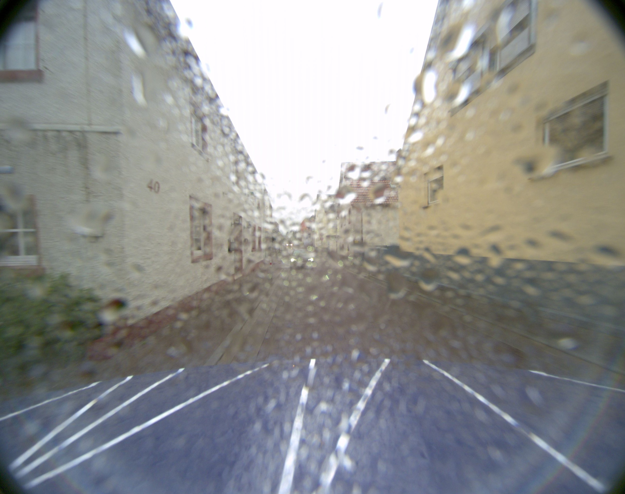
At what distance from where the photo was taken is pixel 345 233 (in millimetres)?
22210

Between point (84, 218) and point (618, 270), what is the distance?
308 inches

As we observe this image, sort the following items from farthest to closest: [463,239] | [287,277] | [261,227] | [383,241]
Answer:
[383,241] → [261,227] → [287,277] → [463,239]

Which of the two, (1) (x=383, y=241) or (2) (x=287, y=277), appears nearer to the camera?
(2) (x=287, y=277)

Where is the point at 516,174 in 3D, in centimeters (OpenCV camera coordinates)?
(425, -156, 461)

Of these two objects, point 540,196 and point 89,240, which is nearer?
point 89,240

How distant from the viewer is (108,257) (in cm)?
314

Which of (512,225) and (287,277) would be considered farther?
(287,277)

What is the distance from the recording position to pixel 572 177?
3718 mm

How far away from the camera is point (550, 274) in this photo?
4140mm

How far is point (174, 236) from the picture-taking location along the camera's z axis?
4628mm

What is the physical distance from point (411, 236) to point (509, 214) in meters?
3.98

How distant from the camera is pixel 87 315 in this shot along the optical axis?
310 centimetres

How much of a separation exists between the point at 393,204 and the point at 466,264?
13.0 m

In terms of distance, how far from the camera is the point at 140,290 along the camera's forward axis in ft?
11.8

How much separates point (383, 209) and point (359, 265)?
205 inches

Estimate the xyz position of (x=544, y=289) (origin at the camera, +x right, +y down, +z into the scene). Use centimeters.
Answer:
(442, 76, 421)

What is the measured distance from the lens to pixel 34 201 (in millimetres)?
3006

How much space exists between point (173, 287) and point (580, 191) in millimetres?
7595

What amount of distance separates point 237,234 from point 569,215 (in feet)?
33.0

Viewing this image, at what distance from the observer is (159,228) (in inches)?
162

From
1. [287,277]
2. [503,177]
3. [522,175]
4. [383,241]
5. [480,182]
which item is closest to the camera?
[522,175]

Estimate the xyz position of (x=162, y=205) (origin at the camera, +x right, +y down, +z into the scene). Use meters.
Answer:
(-2.90, -0.84, 4.19)
